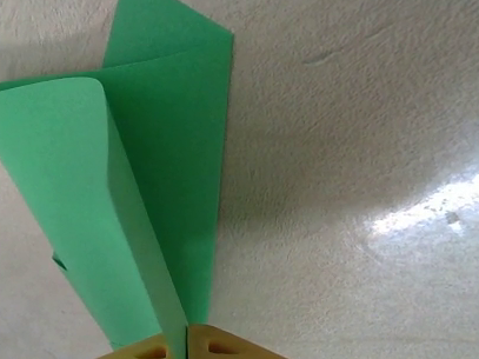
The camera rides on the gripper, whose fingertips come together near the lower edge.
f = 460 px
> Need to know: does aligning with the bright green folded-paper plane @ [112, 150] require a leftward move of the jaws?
Yes.
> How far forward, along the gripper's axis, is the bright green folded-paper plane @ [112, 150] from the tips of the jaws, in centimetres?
That'd be 2.8 centimetres.
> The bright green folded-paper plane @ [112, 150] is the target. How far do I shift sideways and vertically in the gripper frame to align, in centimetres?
It's 1.8 centimetres left and 3.2 centimetres up.
